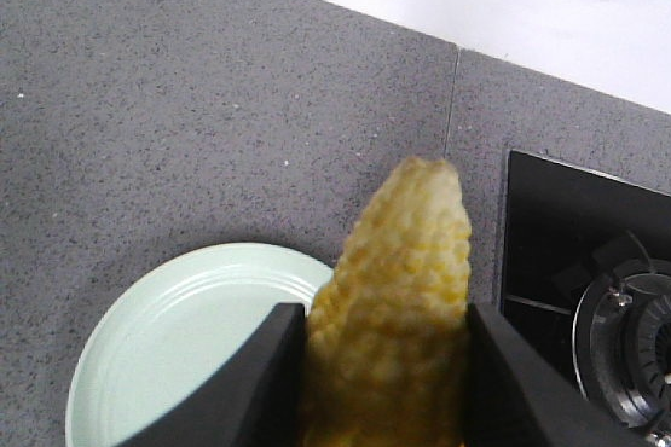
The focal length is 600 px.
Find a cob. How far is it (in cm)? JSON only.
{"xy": [380, 440], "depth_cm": 10.2}
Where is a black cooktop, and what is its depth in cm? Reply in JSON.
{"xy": [637, 289], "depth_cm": 49.2}
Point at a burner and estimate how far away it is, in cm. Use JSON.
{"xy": [667, 356], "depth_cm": 45.5}
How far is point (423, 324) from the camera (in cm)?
10.2
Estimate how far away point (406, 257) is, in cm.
10.2
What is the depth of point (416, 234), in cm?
10.2
